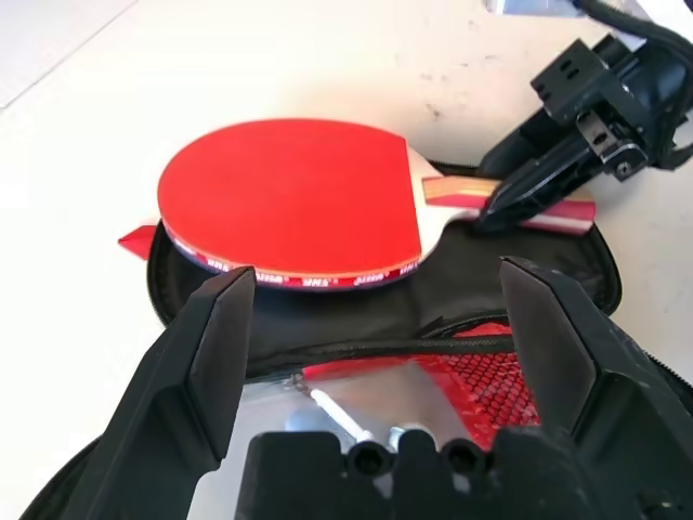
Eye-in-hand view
length the ping-pong paddle please -> 185 mm
